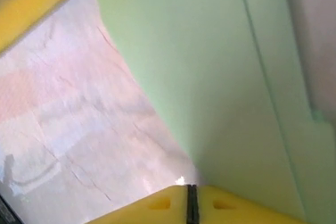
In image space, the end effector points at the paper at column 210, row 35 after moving up.
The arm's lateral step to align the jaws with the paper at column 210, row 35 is 0.3 cm right.
